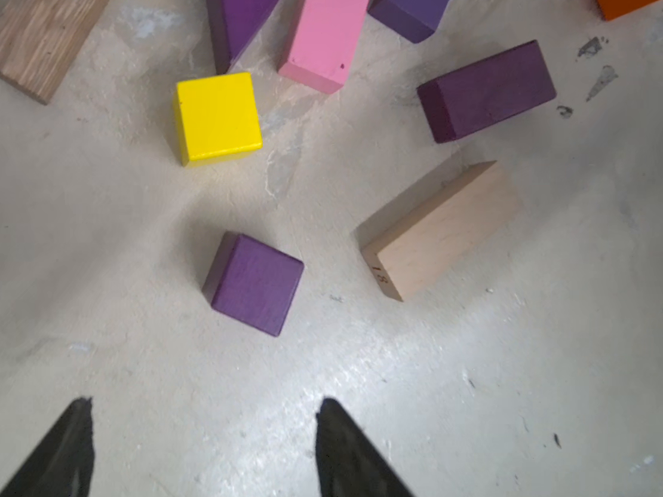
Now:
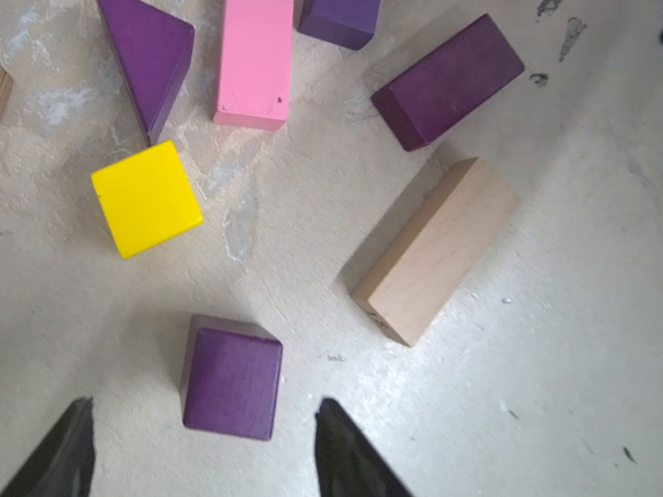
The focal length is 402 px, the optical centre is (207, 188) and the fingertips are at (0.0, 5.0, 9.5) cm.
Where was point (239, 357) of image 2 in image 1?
[268, 264]
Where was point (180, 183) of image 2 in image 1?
[250, 109]
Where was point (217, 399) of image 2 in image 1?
[242, 293]
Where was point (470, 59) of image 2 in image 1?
[512, 76]
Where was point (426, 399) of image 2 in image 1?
[403, 351]
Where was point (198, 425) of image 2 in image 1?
[222, 309]
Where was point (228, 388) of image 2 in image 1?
[253, 286]
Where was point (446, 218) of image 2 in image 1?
[458, 204]
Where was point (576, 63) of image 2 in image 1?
[600, 106]
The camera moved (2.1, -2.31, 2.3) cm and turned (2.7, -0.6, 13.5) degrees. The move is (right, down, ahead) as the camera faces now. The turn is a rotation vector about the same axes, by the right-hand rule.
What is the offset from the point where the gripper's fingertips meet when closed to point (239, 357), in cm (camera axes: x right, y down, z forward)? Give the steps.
Same point in image 1: (268, 264)
Lens distortion: small
With the camera's turn undone = (268, 264) rotated by (-2.7, 0.6, -13.5) degrees = (291, 267)
Parallax in y = 267 − 357 = -90 px
Pixels from centre = 267 − 188 = 79 px
Depth = (focal length × move down − pixels from centre × move ahead) / parallax = (402 × (-2.31) − 79 × 2.3) / (-90) = (-928.62 − 181.7) / (-90) = -1110.32 / (-90) = 12.3 cm
Right of the camera ≈ 1.0 cm
Down from the camera ≈ 4.8 cm
Offset = (right, down, depth) − fingertips = (1.0, 4.8, 12.3) − (0.0, 5.0, 9.5) = (1.0, -0.2, 2.8) cm
Between the fingers? no
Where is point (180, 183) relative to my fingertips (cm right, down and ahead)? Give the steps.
Same point in image 1: (250, 109)
Lens distortion: small, but non-square pixels can throw off triangulation
Depth ≈ 13.6 cm
Right of the camera = (x − centre x) × depth / focal length = (180 − 207) × 13.6 / 402 = -0.9 cm
Down from the camera = (y − centre y) × depth / focal length = (183 − 188) × 13.6 / 402 = -0.2 cm
Offset = (right, down, depth) − fingertips = (-0.9, -0.2, 13.6) − (0.0, 5.0, 9.5) = (-0.9, -5.2, 4.1) cm
Between the fingers? no
